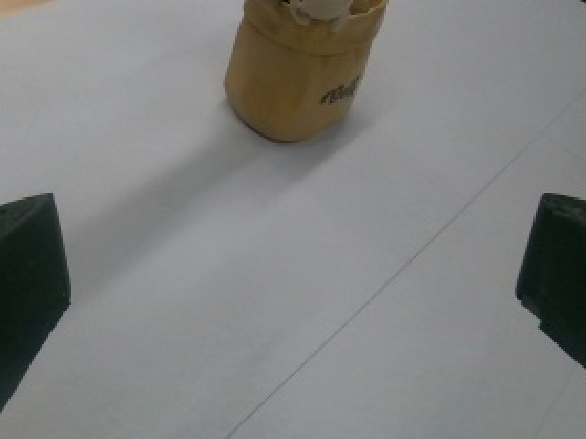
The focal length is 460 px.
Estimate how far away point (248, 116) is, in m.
0.27
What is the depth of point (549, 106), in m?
0.35
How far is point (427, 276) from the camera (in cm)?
24.0
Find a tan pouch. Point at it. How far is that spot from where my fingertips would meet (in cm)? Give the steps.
Where the fingertips would meet: at (284, 232), depth ≈ 10.8 cm
Tan pouch: at (301, 66), depth ≈ 23.4 cm
Forward = object depth - fingertip depth = 23.4 - 10.8 = 12.6 cm
Right of the fingertips ≈ 1.4 cm
Down from the fingertips ≈ -9.1 cm
Total distance = sqrt(forward^2 + right^2 + down^2) = sqrt(12.6^2 + 1.4^2 + (-9.1)^2) = 15.6 cm
